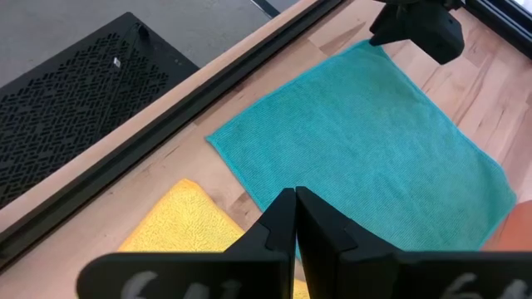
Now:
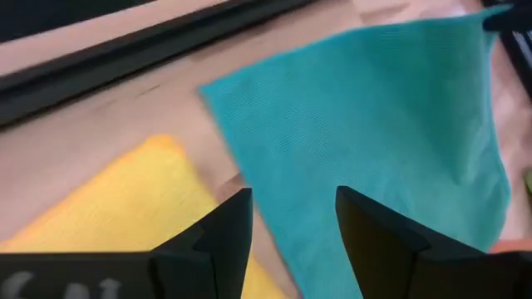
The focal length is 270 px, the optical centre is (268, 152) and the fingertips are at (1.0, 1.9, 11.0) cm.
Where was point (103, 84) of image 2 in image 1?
[141, 157]
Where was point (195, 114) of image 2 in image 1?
[207, 156]
